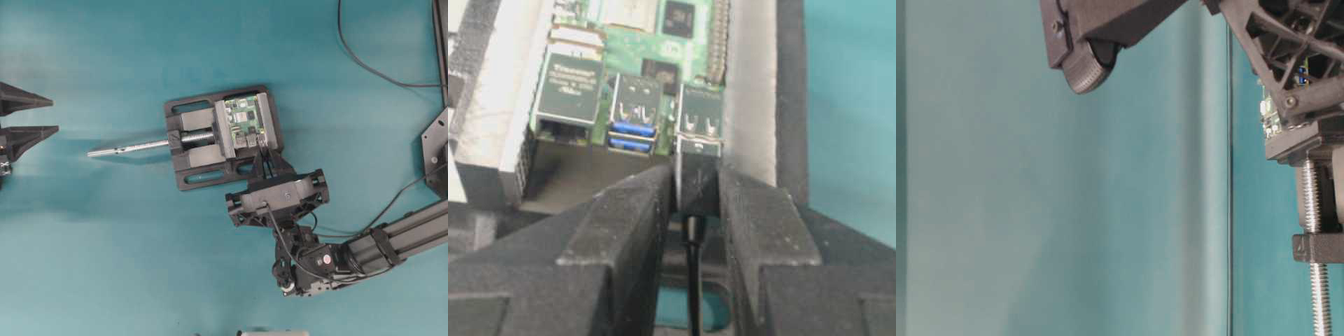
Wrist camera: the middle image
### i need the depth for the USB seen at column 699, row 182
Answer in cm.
About 16.5 cm.

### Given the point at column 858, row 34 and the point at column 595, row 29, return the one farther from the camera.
The point at column 858, row 34.

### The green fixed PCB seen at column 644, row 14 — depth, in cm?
About 18.0 cm.

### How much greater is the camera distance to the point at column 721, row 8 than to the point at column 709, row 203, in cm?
About 2.7 cm.

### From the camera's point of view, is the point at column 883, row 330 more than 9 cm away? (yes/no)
No.

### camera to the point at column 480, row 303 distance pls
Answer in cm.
About 7.8 cm.

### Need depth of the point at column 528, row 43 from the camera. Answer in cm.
About 16.6 cm.

